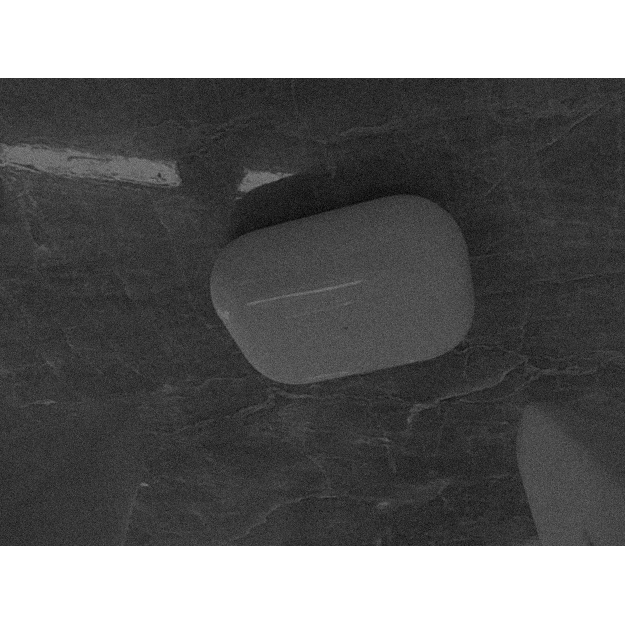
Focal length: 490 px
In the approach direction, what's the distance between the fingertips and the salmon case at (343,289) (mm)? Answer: 22 mm
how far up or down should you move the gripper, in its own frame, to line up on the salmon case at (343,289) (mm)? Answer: up 17 mm
